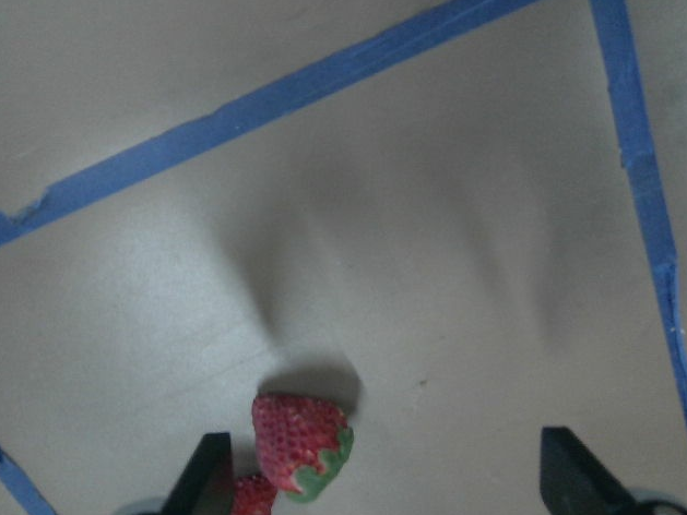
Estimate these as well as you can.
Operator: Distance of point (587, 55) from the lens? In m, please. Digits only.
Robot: 0.151
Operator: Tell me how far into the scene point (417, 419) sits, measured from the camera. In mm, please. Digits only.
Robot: 188
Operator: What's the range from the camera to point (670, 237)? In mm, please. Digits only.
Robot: 171
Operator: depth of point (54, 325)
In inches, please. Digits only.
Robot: 6.6
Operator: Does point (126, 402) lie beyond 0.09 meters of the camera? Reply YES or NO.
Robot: YES
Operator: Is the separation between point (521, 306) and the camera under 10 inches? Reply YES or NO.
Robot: YES
